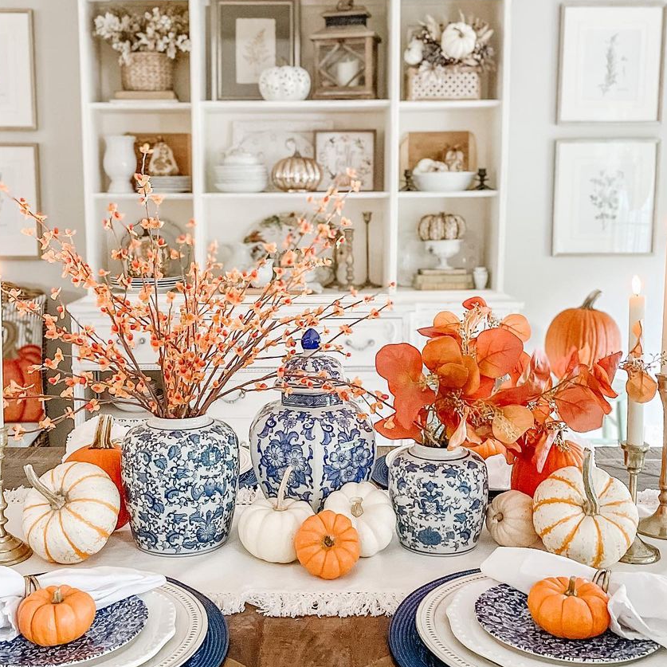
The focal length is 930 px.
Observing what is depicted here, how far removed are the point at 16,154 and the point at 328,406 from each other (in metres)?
2.57

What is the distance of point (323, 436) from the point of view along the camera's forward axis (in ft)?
4.48

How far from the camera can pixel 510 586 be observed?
3.70ft

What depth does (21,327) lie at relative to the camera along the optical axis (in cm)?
336

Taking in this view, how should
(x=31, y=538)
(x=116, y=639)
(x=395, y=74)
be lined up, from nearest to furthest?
(x=116, y=639)
(x=31, y=538)
(x=395, y=74)

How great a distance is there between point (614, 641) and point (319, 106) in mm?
2572

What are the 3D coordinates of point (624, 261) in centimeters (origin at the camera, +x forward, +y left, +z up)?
(371, -114, 28)

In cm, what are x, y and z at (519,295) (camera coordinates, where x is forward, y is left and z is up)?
(372, -73, 15)

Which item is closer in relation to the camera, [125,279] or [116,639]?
[116,639]

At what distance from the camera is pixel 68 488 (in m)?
1.28

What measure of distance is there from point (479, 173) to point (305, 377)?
2274 millimetres

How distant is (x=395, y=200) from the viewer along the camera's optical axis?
3.30 m

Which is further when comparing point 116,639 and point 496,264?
point 496,264

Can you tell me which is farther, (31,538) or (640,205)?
(640,205)

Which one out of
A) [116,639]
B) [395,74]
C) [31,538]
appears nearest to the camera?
[116,639]

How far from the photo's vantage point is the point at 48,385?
11.9 feet

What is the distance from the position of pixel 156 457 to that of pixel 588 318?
2.38 metres

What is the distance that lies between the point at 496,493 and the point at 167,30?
2366 millimetres

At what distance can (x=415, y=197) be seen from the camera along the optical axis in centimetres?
350

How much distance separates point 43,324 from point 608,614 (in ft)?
9.06

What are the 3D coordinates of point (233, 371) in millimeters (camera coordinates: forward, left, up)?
(1302, 140, -54)

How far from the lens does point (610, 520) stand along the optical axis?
4.14ft

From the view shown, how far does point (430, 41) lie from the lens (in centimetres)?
336
